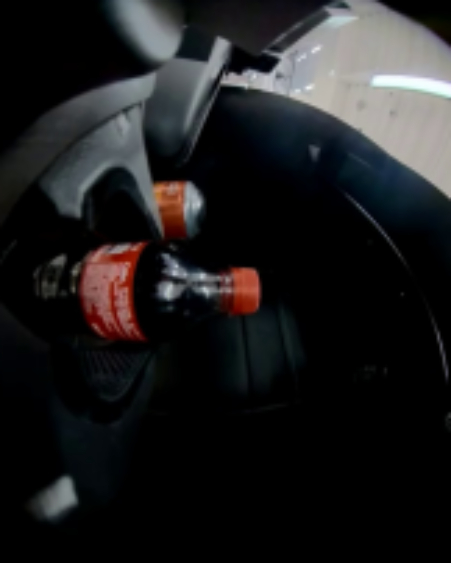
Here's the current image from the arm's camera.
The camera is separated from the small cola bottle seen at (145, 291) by 5.9 cm.
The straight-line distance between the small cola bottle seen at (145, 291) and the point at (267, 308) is 26.2 cm.
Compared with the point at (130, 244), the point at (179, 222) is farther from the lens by 5.8 cm.
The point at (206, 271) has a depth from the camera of 7.8 cm.
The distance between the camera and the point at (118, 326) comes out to 6.2 cm.
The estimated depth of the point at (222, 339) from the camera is 24.6 cm.
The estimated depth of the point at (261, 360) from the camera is 22.8 cm.
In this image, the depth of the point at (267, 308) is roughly 28.6 cm.
